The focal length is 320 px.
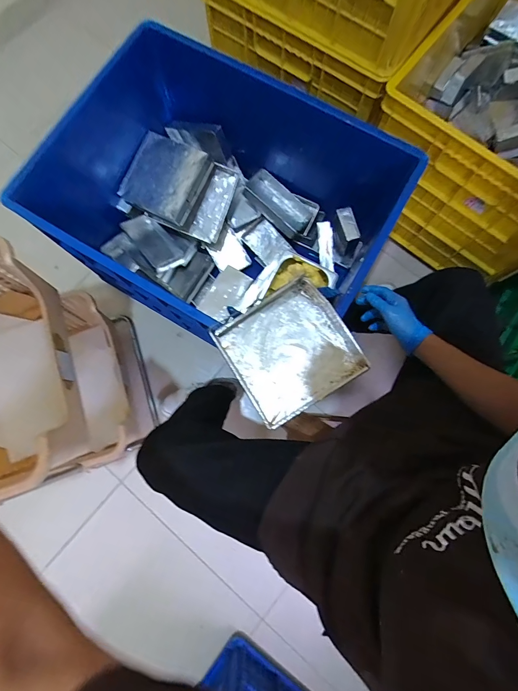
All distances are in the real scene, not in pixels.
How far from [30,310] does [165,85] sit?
2.383 ft

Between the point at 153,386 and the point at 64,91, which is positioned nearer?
the point at 153,386

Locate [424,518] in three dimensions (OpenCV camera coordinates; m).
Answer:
(0.201, 0.210, 0.395)

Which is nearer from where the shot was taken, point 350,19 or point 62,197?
point 350,19

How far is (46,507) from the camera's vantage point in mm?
984

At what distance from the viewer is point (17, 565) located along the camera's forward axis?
9.44 inches

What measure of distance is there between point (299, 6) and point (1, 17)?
52.55 inches

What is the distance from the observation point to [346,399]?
3.359ft

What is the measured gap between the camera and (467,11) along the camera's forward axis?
3.120 feet

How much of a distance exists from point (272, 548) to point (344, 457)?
183mm

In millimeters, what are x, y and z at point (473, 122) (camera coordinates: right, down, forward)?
(670, -696, 1015)

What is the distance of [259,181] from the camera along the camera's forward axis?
1.065 m

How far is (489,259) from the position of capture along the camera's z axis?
37.15 inches

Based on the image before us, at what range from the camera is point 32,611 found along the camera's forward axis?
220mm

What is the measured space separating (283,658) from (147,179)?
1.438 metres

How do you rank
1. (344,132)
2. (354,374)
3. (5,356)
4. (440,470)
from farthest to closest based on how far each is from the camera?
(344,132), (5,356), (354,374), (440,470)

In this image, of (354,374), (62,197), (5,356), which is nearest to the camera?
(354,374)

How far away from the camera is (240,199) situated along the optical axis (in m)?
1.042

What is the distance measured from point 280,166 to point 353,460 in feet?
2.989

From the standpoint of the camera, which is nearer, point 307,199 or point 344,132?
point 344,132

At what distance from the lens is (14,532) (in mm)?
915

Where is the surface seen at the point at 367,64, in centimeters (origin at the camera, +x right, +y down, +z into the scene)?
(25.8, -66.7, 77.1)

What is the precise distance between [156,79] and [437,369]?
1.043 meters
